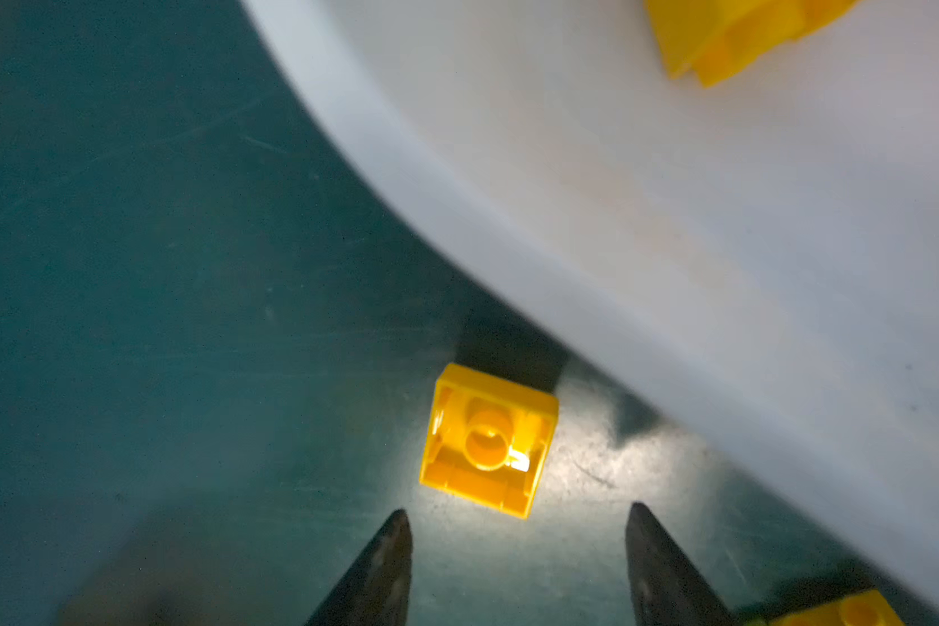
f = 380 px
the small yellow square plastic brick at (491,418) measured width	32 mm
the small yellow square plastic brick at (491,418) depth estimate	97 mm
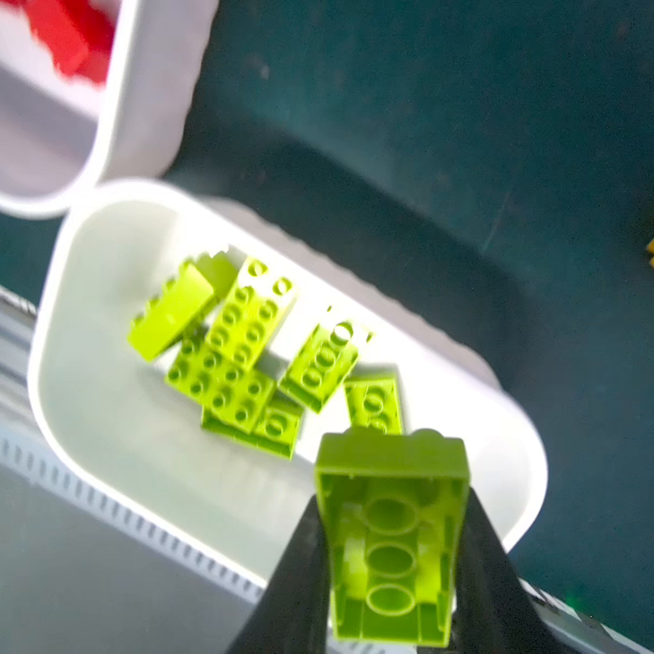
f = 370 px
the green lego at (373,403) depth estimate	223 mm
